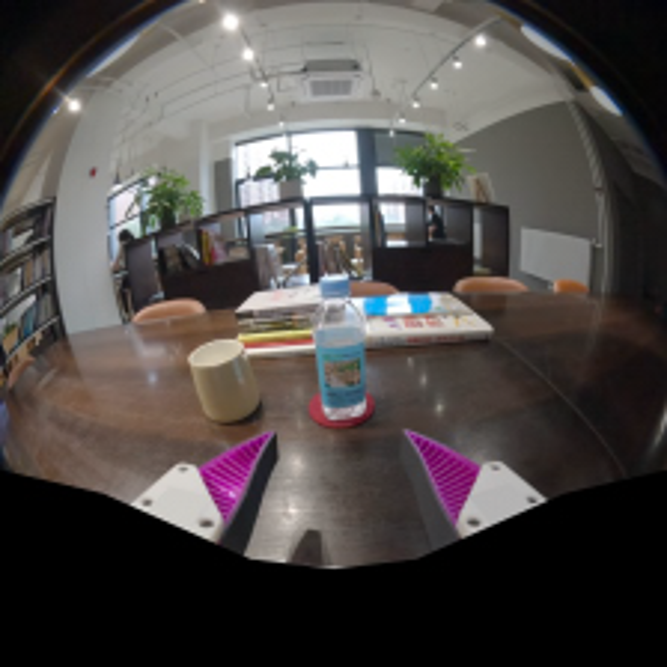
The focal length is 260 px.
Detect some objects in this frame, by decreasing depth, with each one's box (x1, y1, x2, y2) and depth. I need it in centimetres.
green potted plant: [253, 149, 319, 200], 151.4 cm
green potted plant: [396, 134, 473, 197], 144.7 cm
green potted plant: [125, 167, 202, 235], 141.0 cm
orange chair: [351, 280, 399, 298], 91.5 cm
orange chair: [131, 298, 205, 325], 90.6 cm
orange chair: [453, 277, 530, 295], 89.4 cm
book: [351, 292, 473, 316], 64.4 cm
book: [235, 286, 322, 319], 57.8 cm
book: [238, 316, 313, 334], 52.8 cm
book: [366, 313, 494, 348], 50.0 cm
red round coaster: [310, 393, 375, 429], 33.3 cm
beige ceramic cup: [188, 339, 259, 423], 30.8 cm
plastic water bottle: [313, 274, 366, 420], 27.1 cm

